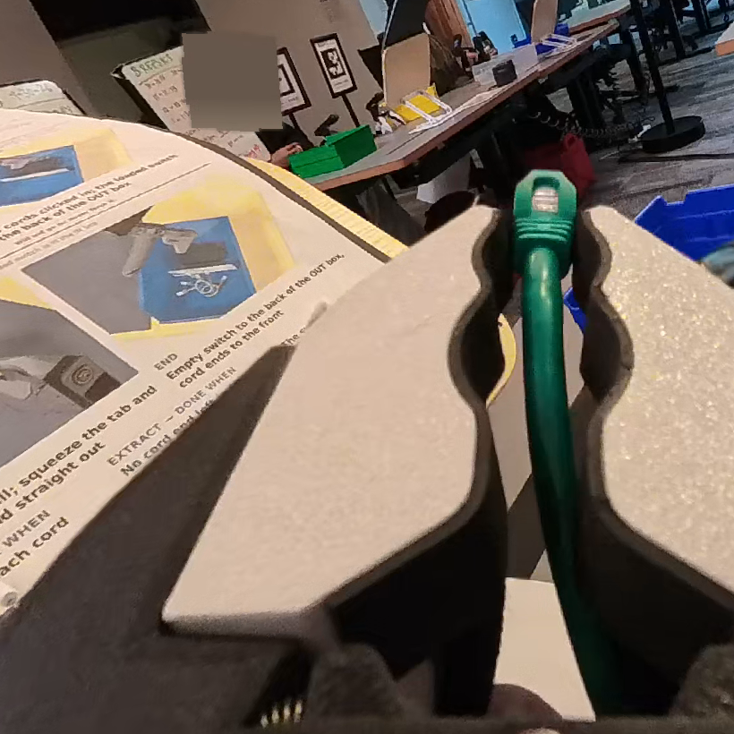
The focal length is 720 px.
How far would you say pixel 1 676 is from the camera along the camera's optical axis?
7.1 centimetres

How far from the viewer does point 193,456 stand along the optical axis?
0.285ft

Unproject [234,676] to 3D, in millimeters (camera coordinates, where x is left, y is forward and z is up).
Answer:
(9, 67, -24)

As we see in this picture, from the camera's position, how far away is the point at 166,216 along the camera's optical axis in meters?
0.424

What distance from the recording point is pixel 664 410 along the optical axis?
79 millimetres

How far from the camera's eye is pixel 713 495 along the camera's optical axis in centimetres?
6.9

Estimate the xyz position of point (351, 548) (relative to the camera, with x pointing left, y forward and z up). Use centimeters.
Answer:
(0.0, 7.3, -1.7)

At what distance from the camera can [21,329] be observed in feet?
1.190

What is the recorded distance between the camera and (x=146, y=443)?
1.109 feet

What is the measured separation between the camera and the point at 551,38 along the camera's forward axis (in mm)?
3615

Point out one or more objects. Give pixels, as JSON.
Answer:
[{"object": "green ethernet cord", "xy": [542, 342]}]
